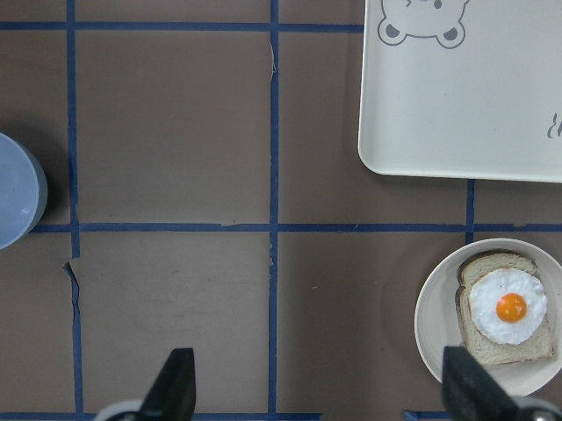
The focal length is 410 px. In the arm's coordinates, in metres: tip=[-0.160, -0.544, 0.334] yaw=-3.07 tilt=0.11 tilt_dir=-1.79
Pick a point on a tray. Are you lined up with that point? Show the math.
Tray: pixel (461, 82)
Going straight down, the gripper lands at: (287, 256)
Error right in the image ≈ 0.210 m
Error up in the image ≈ 0.204 m
Image right, in the arm's axes = (cos(yaw), sin(yaw)) = (cos(-3.07), sin(-3.07)) = (-0.997, -0.072)
Image up, in the arm's axes = (-sin(yaw), cos(yaw)) = (0.072, -0.997)
Move = error right × image right + error up × image up = 0.210 × (-0.997, -0.072) + 0.204 × (0.072, -0.997) = (-0.195, -0.219) m
Goal = tip + move = (-0.160, -0.544) + (-0.195, -0.219) = (-0.355, -0.763) m
Distance to move = √((-0.195)² + (-0.219)²) = 0.293 m
Lined up (within 0.02 m)? 0.293 ≥ 0.02, so no
